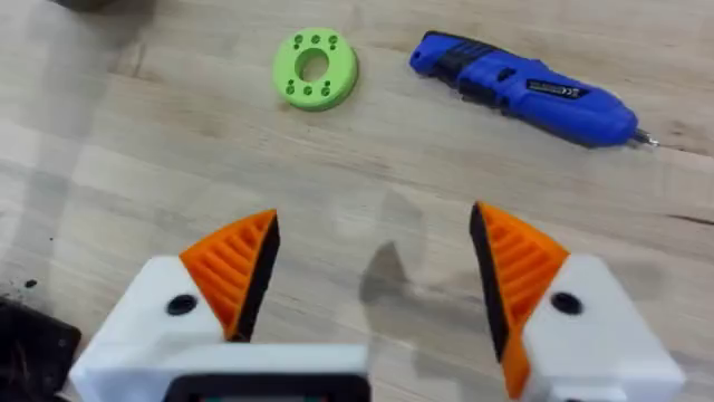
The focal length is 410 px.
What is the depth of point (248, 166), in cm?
44.4
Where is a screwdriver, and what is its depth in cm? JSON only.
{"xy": [522, 86], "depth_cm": 35.7}
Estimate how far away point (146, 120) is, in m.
0.48
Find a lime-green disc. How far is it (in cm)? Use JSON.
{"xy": [316, 68], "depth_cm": 44.4}
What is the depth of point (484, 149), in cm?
39.7
